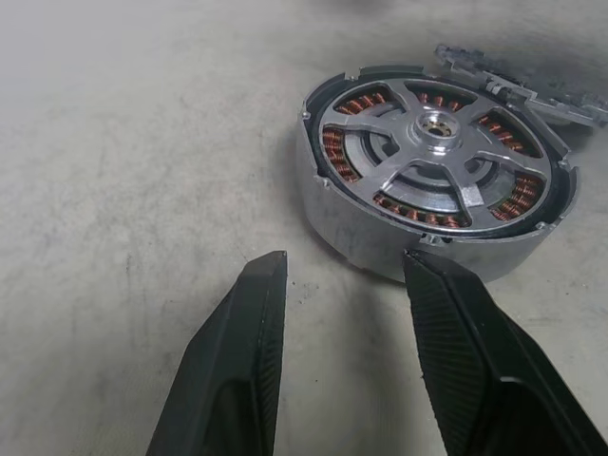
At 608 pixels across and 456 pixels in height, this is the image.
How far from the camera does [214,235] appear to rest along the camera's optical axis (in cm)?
12.1

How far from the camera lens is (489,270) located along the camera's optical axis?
11.4 cm

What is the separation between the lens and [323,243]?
120mm

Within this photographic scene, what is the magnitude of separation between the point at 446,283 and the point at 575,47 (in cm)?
22.2

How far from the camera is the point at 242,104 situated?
0.542 ft

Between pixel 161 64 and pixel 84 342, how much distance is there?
139 millimetres

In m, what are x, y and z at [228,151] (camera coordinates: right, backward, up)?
(-0.029, -0.145, 0.031)

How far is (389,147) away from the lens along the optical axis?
127 millimetres

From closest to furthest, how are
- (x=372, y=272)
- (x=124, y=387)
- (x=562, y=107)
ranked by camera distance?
(x=124, y=387) < (x=372, y=272) < (x=562, y=107)

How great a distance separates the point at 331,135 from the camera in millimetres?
130

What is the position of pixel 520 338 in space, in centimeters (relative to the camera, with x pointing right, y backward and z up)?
(3.8, -6.5, -1.9)

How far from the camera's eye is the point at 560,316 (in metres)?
0.11

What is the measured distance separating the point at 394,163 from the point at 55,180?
0.385ft

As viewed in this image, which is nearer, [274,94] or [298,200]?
[298,200]

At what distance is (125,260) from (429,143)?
4.08 inches

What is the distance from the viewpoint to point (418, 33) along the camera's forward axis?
8.42 inches

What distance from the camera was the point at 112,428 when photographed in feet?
0.28

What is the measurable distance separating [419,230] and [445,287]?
28 millimetres

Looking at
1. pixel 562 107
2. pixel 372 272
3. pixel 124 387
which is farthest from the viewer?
pixel 562 107

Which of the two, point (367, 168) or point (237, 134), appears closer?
point (367, 168)

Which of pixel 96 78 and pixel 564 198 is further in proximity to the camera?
pixel 96 78

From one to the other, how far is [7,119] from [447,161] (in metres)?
0.17

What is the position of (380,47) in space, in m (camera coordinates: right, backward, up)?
(0.042, -0.201, 0.100)
